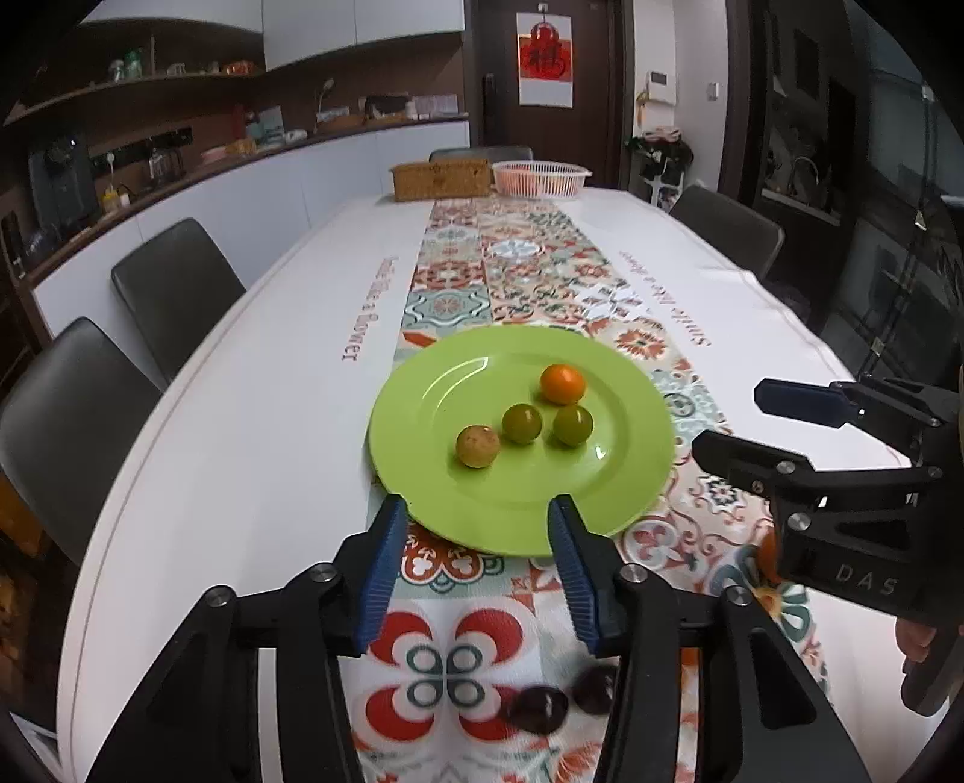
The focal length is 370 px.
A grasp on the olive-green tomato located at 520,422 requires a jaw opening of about 2.7 cm.
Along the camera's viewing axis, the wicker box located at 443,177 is 80.8 cm out.
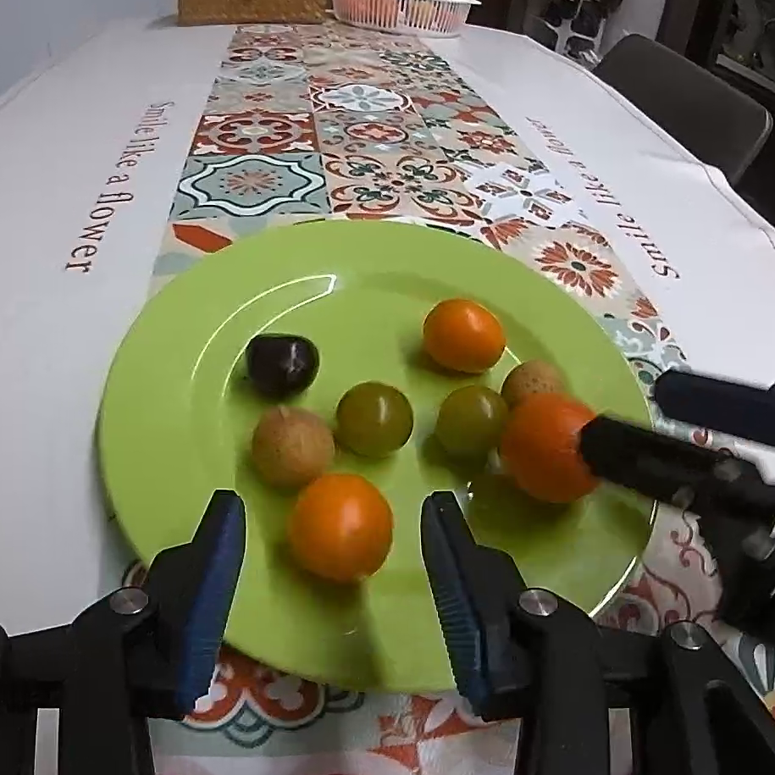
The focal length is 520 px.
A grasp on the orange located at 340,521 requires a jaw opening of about 3.0 cm.
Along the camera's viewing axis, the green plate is 24.5 cm out.
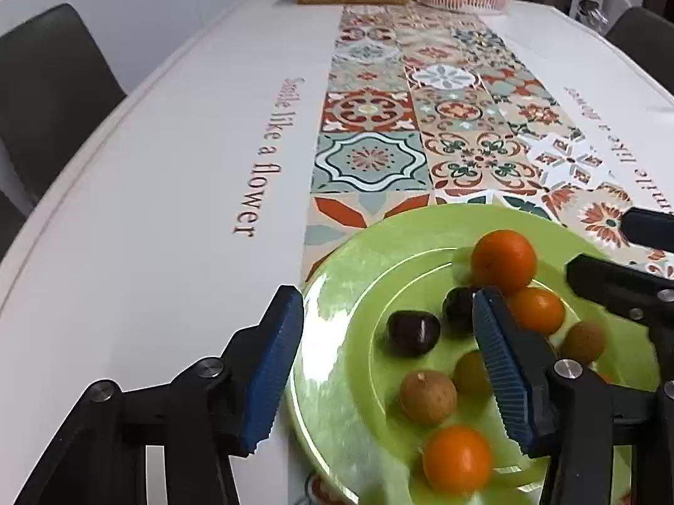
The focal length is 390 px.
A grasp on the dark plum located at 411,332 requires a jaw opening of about 2.8 cm.
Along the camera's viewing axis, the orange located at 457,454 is 13.2 cm out.
